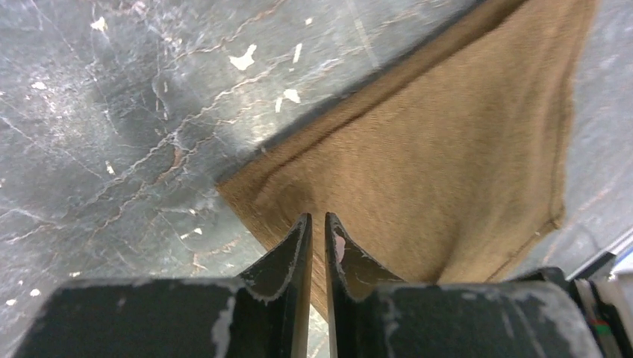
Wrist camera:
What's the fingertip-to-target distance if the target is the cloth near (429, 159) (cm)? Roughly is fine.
around 8 centimeters
